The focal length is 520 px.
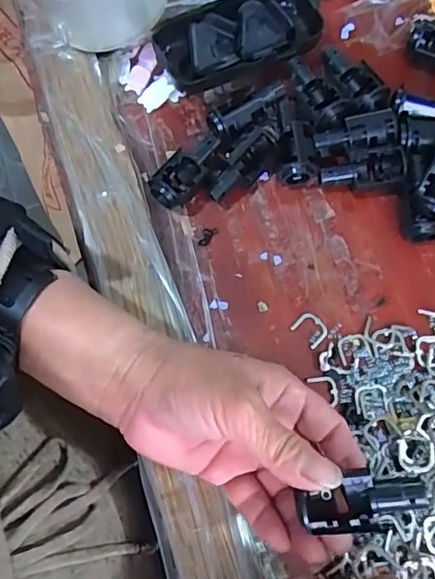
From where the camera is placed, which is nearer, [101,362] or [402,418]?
[101,362]

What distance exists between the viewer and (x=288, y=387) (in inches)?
9.88

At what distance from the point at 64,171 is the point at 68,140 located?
0.025 metres

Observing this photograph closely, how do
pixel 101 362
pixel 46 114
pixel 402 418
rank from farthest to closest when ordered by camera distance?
pixel 46 114 > pixel 402 418 > pixel 101 362

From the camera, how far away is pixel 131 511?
306mm

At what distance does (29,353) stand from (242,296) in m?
0.130

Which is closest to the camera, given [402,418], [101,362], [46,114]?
[101,362]

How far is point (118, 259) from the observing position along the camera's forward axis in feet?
1.021

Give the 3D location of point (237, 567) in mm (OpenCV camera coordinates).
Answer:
(10, 143, 271)

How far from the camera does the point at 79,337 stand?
0.243m

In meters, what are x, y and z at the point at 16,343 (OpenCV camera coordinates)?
(-0.099, 0.027, 0.255)

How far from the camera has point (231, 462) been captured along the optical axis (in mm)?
260

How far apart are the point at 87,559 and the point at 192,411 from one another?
0.097 m

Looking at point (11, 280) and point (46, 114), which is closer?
point (11, 280)

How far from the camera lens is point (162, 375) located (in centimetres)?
23.2

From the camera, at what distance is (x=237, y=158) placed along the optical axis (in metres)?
0.329

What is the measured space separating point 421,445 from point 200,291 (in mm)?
153

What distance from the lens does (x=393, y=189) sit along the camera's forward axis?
34.2 centimetres

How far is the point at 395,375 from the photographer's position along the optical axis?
0.309 metres

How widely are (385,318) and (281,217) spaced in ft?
0.296

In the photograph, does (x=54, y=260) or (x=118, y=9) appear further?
(x=118, y=9)

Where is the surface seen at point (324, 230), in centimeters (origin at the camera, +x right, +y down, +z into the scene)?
(6.8, -3.8, 33.5)

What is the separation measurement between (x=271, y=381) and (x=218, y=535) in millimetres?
92
